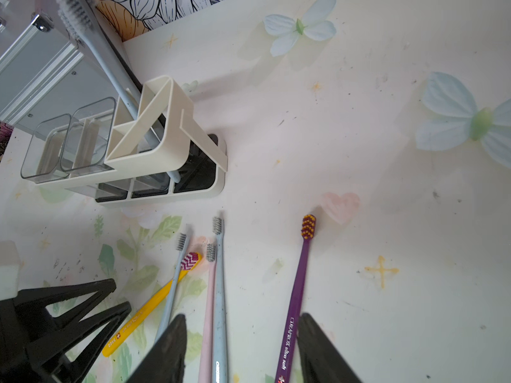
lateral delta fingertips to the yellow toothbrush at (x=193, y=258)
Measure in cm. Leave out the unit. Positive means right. -6.2
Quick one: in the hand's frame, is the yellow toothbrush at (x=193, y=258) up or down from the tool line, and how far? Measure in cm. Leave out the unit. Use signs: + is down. 9.2
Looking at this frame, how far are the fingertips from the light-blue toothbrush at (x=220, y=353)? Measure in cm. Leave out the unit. 16.9
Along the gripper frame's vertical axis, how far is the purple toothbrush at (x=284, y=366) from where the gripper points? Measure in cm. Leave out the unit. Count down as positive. 13.1
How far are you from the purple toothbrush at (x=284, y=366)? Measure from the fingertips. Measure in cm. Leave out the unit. 14.6
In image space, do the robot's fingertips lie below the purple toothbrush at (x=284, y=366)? No.
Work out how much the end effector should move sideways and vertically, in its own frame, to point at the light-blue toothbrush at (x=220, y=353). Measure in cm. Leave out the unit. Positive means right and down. -2.4, 15.0
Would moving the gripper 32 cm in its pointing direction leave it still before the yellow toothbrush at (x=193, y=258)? No.
